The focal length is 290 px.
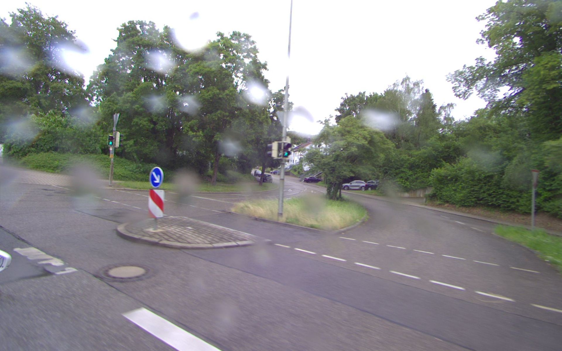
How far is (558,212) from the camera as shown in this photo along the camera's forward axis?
17829 mm

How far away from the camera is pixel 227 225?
8911 mm

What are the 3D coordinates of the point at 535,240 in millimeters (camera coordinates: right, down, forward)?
(8579, 1873, 9795)

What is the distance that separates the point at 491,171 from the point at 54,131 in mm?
33075

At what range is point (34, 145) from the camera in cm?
2116

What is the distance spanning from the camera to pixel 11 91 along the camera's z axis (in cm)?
2542

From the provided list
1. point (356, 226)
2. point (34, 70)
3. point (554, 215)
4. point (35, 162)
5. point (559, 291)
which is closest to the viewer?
point (559, 291)

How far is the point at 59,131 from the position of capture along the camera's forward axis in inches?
833

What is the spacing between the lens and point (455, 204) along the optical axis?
2570cm

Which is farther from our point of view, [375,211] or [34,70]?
[34,70]

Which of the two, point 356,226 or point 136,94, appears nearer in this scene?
point 356,226

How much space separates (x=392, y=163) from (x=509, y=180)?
1558cm

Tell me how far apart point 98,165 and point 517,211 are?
3030cm

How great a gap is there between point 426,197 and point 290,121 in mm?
22682

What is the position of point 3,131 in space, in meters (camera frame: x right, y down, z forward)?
(-21.32, -3.83, 22.08)

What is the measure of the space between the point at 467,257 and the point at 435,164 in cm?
3076

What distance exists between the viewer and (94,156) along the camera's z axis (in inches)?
863

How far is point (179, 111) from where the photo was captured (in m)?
23.3

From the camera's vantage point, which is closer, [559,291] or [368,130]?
[559,291]

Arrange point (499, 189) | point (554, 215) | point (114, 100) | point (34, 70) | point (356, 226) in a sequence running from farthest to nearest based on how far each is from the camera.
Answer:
point (34, 70), point (114, 100), point (499, 189), point (554, 215), point (356, 226)

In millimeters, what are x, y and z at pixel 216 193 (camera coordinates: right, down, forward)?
(-5112, 768, 22359)

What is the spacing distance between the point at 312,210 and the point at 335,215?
61.7 inches

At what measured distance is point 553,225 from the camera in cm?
1771
